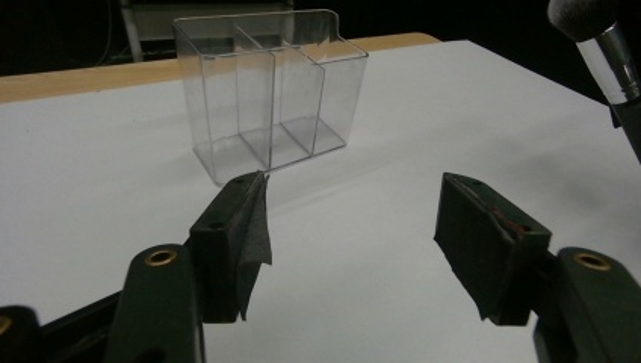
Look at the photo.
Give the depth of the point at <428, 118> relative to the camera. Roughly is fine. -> Around 14 inches.
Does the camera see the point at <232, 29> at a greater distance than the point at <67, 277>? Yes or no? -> yes
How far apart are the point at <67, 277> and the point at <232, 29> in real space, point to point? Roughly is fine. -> Approximately 7 inches.
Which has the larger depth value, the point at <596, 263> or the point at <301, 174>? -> My answer is the point at <301, 174>.
